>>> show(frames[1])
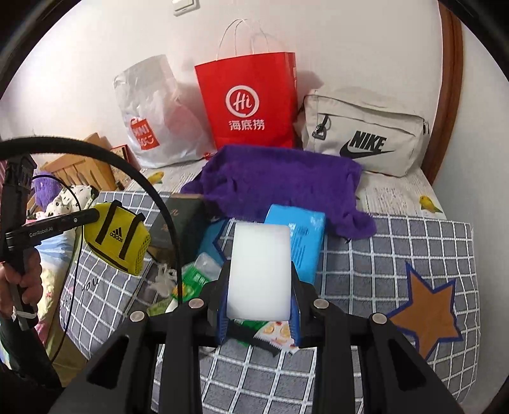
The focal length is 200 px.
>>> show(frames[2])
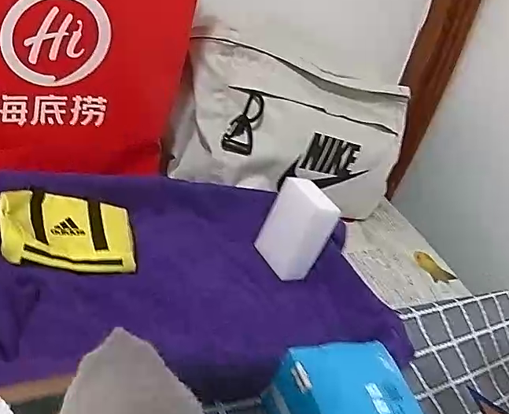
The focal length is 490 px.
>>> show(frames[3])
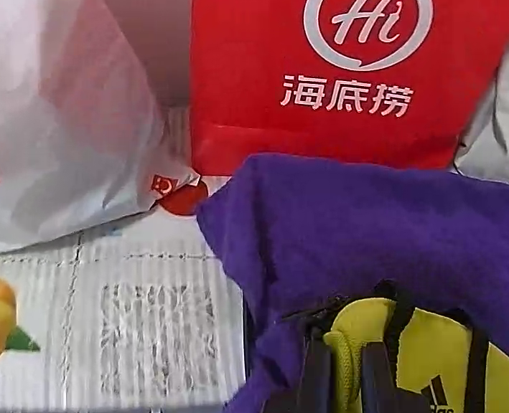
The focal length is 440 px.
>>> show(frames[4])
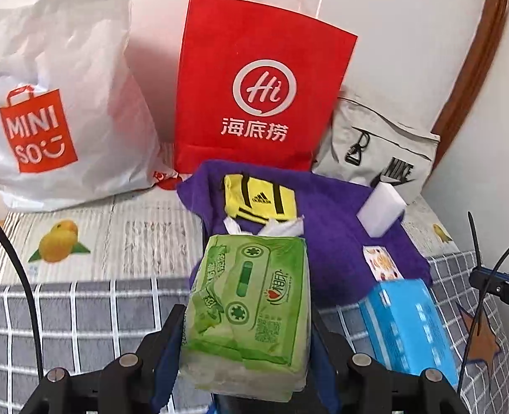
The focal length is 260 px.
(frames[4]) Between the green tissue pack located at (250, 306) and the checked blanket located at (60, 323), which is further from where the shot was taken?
checked blanket
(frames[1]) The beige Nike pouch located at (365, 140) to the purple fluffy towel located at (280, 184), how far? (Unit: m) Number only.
0.233
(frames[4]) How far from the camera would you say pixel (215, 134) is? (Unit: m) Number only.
0.362
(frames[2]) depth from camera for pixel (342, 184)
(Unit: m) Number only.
0.569
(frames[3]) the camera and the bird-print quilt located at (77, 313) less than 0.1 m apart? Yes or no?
no
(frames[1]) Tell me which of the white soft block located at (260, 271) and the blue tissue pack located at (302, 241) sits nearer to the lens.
white soft block
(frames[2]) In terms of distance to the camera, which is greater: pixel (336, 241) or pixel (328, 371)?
pixel (336, 241)
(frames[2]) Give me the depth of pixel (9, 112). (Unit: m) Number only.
0.353
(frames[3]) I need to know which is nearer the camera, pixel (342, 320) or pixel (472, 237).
pixel (342, 320)
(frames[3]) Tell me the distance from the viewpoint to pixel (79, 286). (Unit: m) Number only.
0.288
